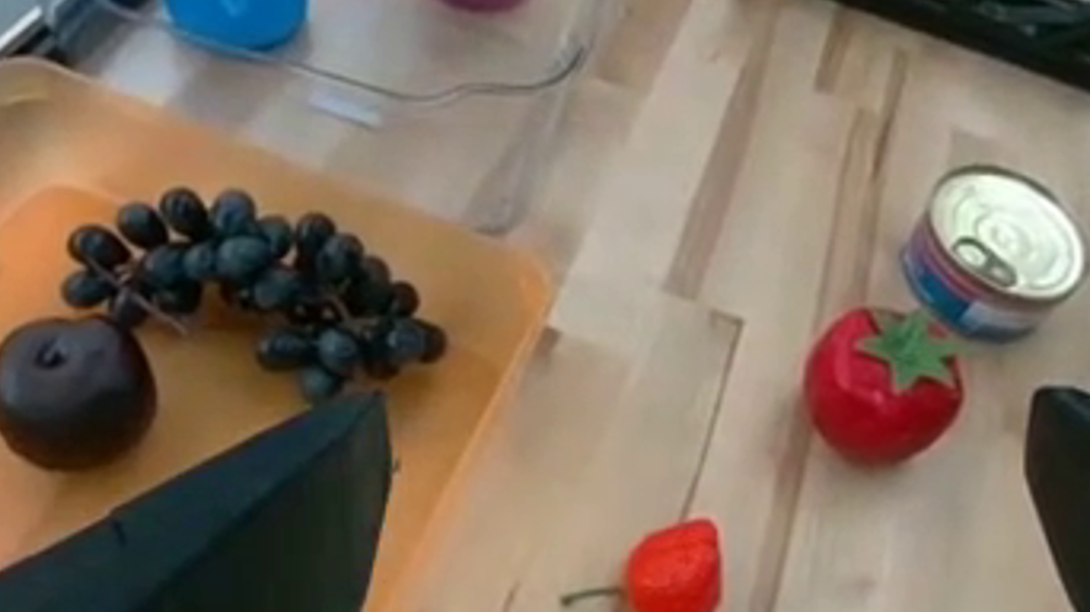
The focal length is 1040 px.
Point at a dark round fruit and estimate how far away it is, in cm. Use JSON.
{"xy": [65, 377], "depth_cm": 36.0}
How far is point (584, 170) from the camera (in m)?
0.54
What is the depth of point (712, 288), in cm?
50.9
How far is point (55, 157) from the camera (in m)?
0.46
